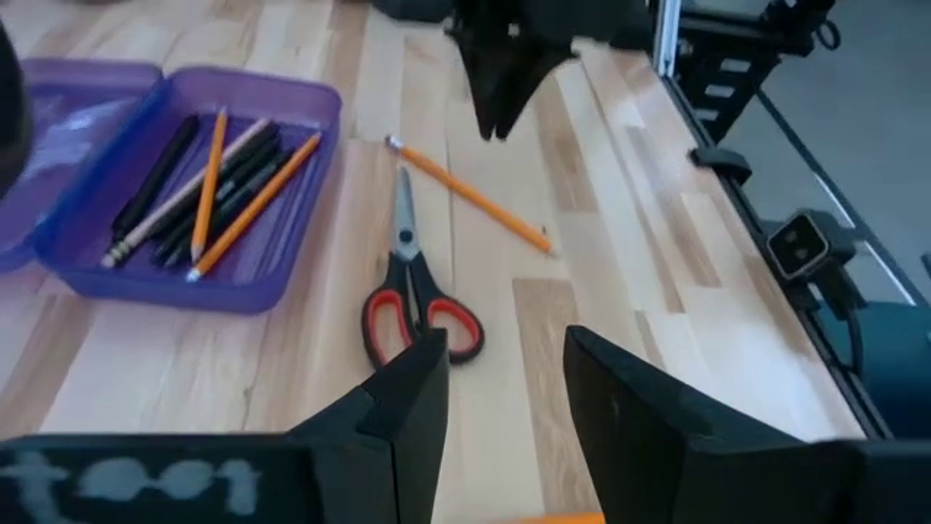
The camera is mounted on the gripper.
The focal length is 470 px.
**Give the lateral move that would center the gripper on the pencil. Measure in cm. Roughly is fine.**
1 cm left

**What is the remaining forward travel for the fingers to reach the scissors (cm)? Roughly is fine.**
approximately 21 cm

**Determine the axial distance between the fingertips and the pencil. Measure in cm. Roughly is fine.**
approximately 29 cm

**Do you need to move left to be aligned with the scissors? True or false?**
true

